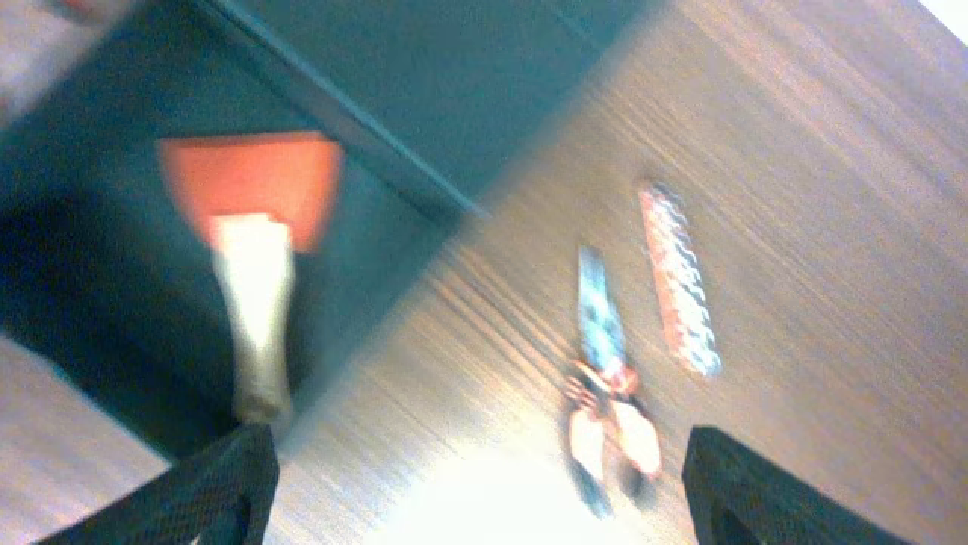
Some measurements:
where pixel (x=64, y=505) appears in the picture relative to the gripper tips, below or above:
below
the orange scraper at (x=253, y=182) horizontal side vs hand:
left
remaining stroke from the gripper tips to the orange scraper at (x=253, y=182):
22.8 centimetres
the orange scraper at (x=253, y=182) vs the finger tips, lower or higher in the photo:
higher
